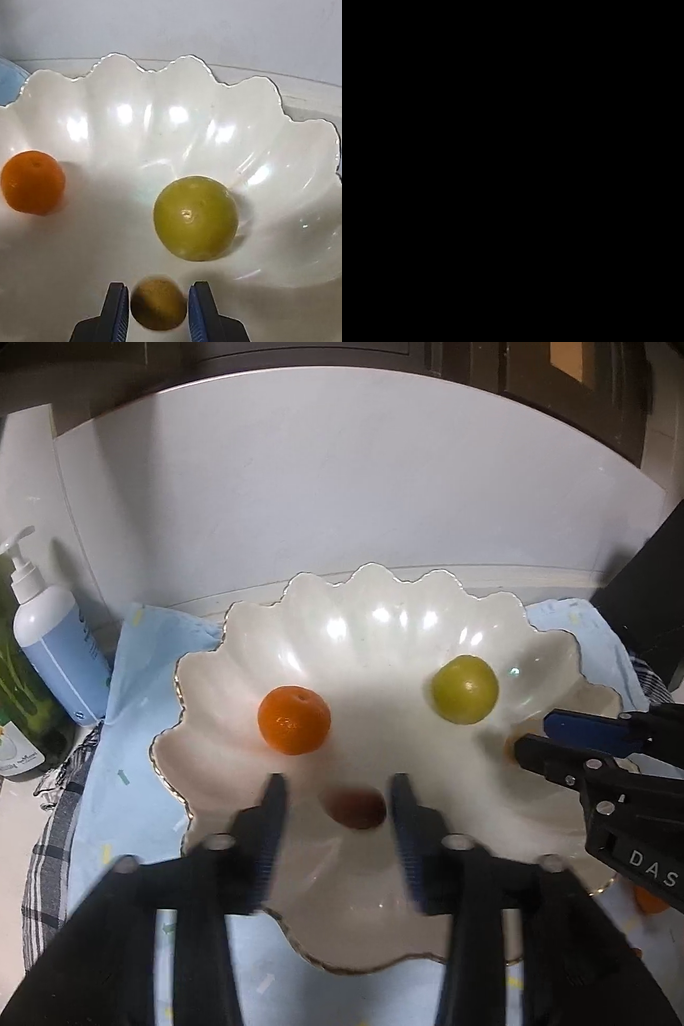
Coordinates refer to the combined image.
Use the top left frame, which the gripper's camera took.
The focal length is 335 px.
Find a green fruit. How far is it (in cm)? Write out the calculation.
Position in the image: (194, 218)
Endpoints: (152, 218), (238, 218)
Span in the image = 238 − 152 = 86 px
Actual span ≈ 4.8 cm
Distance = focal length × actual span / span in the image = 335 × 4.8 / 86 = 18.7 cm
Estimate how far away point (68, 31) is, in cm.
26.1
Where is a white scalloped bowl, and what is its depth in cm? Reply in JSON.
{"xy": [289, 154], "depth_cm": 19.8}
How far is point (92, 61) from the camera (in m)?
0.280
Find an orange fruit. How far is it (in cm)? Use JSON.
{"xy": [33, 183], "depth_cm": 21.0}
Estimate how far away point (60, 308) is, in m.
0.184
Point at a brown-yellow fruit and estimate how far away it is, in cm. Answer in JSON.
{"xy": [157, 303], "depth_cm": 11.9}
